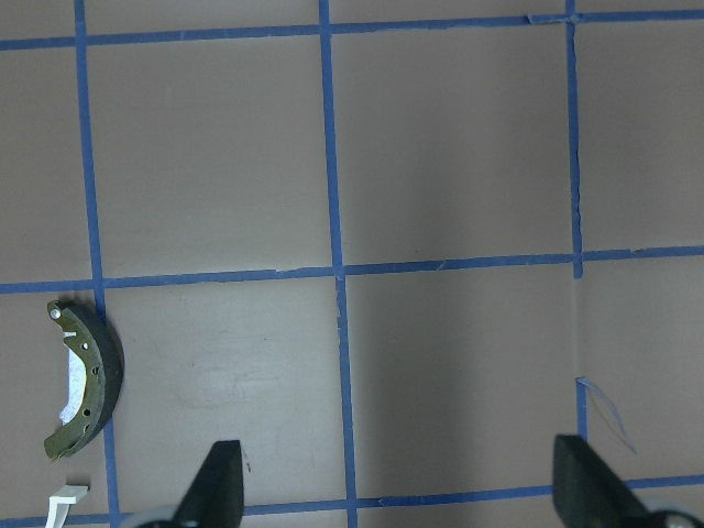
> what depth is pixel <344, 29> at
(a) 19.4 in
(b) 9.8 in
a
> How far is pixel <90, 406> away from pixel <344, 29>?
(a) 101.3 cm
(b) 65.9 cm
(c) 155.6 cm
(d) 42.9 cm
d
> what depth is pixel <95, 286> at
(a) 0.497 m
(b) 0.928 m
a
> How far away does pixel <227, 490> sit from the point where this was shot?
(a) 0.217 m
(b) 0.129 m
b
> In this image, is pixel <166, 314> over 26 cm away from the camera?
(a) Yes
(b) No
a
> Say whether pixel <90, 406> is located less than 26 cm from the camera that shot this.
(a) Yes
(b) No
b
